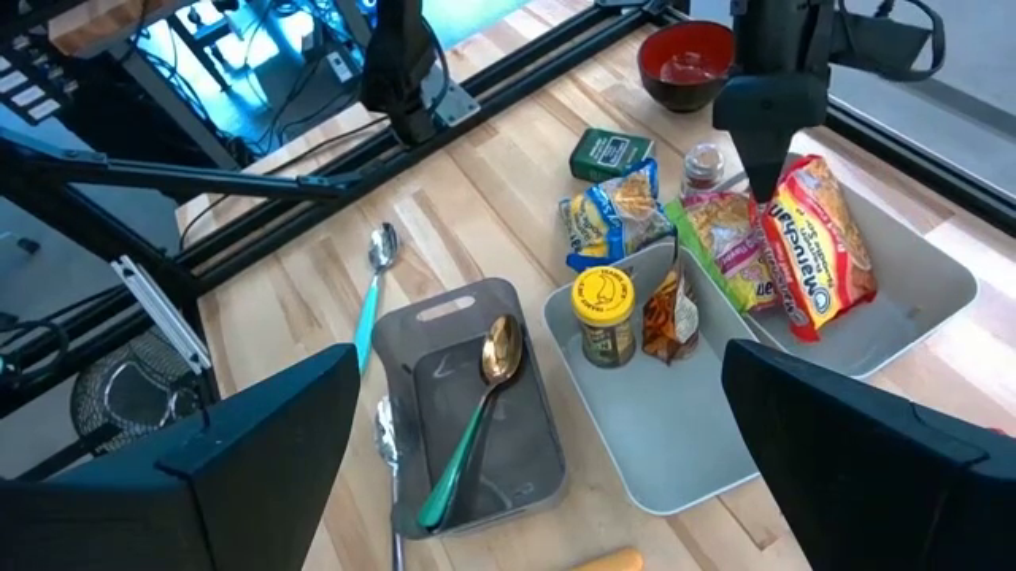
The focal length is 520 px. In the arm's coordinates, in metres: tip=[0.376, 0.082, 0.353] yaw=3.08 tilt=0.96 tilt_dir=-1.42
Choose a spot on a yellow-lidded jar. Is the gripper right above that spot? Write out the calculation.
Yellow-lidded jar: at (604, 310)
Spot straight below the gripper: (655, 542)
Gap right in the image ≈ -0.009 m
Gap up in the image ≈ 0.150 m
Image right, in the arm's axes = (cos(yaw), sin(yaw)) = (cos(3.08), sin(3.08)) = (-0.998, 0.062)
Image up, in the arm's axes = (-sin(yaw), cos(yaw)) = (-0.062, -0.998)
Move = gap right × image right + gap up × image up = -0.009 × (-0.998, 0.062) + 0.150 × (-0.062, -0.998) = (0.000, -0.150) m
Goal = tip + move = (0.376, 0.082) + (0.000, -0.150) = (0.376, -0.068) m
Distance to move = √(0.000² + (-0.150)²) = 0.150 m
Lined up (within 0.02 m)? 0.150 ≥ 0.02, so no
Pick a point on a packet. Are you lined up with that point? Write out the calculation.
Packet: at (813, 238)
Spot straight below the gripper: (655, 542)
Gap right in the image ≈ 0.158 m
Gap up in the image ≈ 0.203 m
Image right, in the arm's axes = (cos(yaw), sin(yaw)) = (cos(3.08), sin(3.08)) = (-0.998, 0.062)
Image up, in the arm's axes = (-sin(yaw), cos(yaw)) = (-0.062, -0.998)
Move = gap right × image right + gap up × image up = 0.158 × (-0.998, 0.062) + 0.203 × (-0.062, -0.998) = (-0.170, -0.193) m
Goal = tip + move = (0.376, 0.082) + (-0.170, -0.193) = (0.206, -0.111) m
Distance to move = √((-0.170)² + (-0.193)²) = 0.257 m
Lined up (within 0.02 m)? 0.257 ≥ 0.02, so no
